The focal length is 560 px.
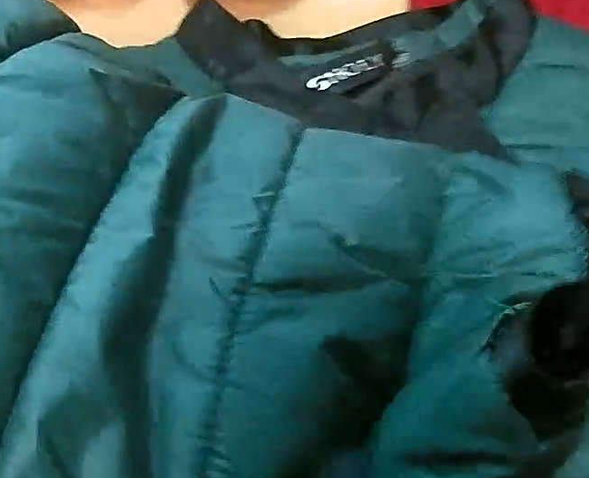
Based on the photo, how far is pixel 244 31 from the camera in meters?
0.260

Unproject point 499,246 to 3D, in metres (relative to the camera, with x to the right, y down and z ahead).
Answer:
(0.048, 0.001, 0.125)

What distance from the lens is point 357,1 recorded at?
28.3cm

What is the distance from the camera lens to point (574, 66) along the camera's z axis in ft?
0.806

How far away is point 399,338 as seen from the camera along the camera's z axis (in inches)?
4.87

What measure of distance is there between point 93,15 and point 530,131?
0.791 feet

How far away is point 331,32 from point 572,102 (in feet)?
0.426

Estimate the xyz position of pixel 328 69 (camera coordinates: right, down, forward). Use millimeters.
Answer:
(13, -78, 251)

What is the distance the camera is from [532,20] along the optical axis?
0.253 meters

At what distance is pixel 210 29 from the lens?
267 mm

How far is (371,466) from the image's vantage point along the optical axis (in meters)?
0.106

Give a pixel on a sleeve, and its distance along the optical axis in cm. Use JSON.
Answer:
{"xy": [480, 403], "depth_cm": 9.0}

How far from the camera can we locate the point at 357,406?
11.8 centimetres

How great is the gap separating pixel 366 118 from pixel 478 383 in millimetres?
154
